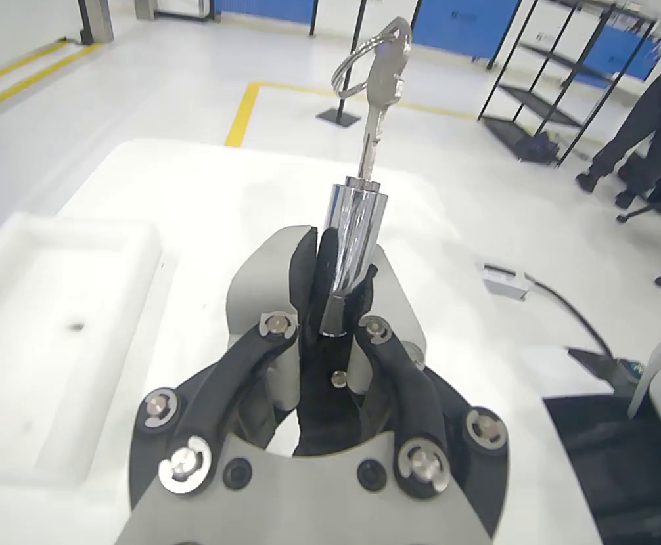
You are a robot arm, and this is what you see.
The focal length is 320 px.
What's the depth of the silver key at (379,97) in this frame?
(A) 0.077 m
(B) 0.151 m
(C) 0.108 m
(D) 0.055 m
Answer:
(C)
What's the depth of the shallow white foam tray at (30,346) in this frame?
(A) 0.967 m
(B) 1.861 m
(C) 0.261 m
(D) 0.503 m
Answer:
(C)
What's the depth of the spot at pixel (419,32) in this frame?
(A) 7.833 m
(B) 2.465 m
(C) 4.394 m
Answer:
(C)
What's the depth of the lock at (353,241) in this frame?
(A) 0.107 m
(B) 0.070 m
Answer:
(A)
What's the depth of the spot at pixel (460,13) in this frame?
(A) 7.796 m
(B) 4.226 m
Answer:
(B)
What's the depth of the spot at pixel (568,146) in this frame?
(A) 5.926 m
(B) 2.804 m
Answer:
(B)
